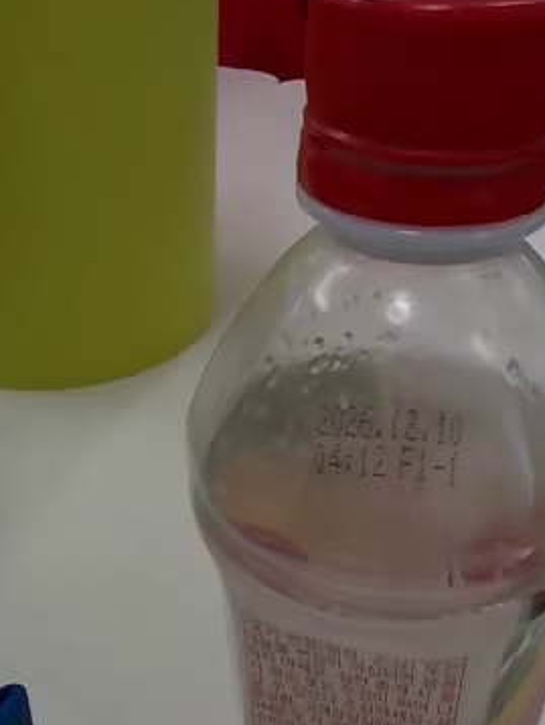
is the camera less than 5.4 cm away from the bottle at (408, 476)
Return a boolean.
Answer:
False
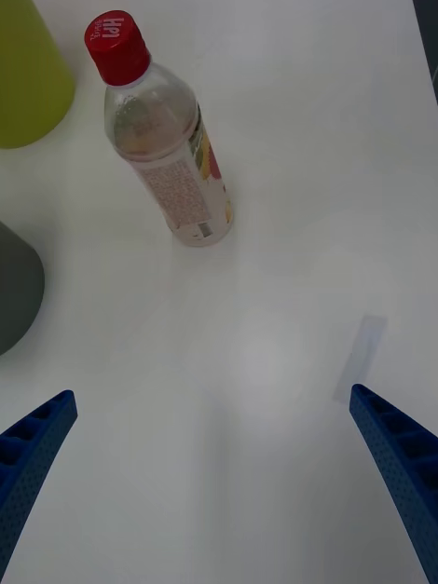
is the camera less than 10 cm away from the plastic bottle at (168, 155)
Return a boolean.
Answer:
False
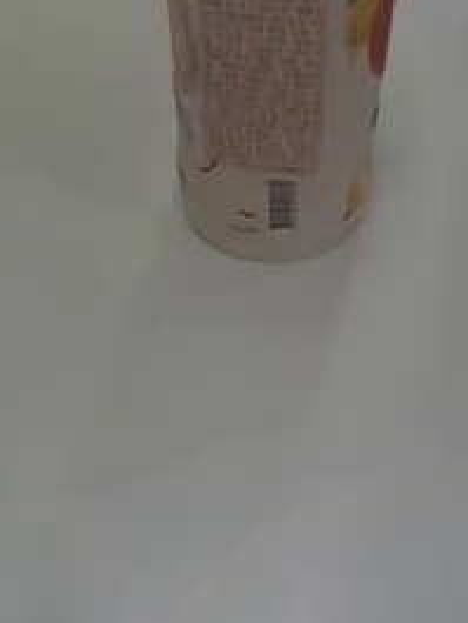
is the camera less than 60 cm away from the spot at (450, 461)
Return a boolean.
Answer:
True
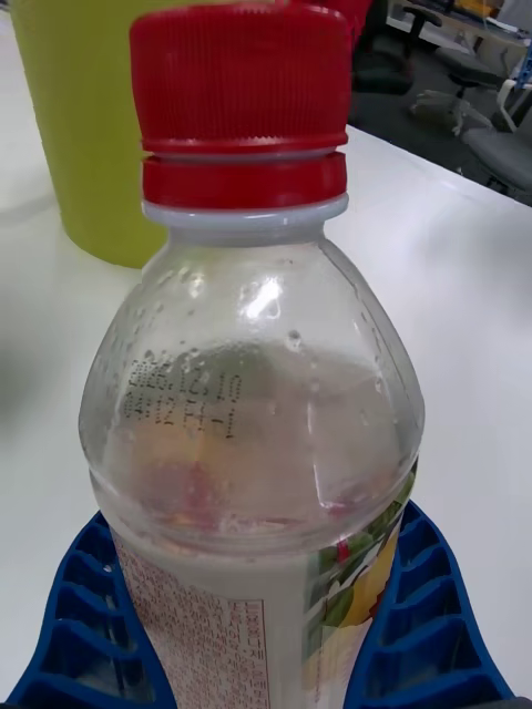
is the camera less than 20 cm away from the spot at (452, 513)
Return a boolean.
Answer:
False
